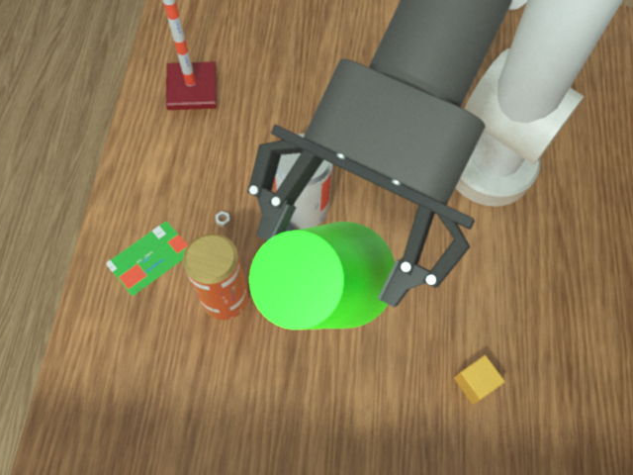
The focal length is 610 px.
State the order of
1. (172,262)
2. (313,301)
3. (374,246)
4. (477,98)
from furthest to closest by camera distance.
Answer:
(172,262), (477,98), (374,246), (313,301)

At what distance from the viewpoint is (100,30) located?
1839 mm

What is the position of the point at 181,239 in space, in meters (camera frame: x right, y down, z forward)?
(-0.163, 0.003, 0.756)

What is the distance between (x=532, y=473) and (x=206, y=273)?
1.348 feet

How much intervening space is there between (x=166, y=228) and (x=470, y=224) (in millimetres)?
515

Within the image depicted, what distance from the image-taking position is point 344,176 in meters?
0.797

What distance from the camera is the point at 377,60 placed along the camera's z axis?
32.6cm

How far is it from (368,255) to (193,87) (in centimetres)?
56.2

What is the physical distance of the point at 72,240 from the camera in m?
1.574

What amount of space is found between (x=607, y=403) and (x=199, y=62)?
2.200ft

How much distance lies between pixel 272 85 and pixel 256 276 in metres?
0.588

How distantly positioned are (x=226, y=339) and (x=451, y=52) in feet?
1.580

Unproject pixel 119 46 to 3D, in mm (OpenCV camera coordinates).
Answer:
(-569, -553, 1818)

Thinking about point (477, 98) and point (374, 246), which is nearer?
point (374, 246)

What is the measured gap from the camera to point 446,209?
32.2 cm

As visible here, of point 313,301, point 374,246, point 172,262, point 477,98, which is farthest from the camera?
point 172,262

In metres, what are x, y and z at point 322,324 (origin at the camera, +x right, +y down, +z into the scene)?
(0.003, 0.043, 0.308)

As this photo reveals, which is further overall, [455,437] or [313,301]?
[455,437]

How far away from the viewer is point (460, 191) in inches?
30.88

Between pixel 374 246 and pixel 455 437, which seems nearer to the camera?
pixel 374 246

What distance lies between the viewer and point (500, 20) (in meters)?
0.324

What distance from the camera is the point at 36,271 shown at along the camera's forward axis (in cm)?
154.0

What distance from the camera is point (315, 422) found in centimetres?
67.4
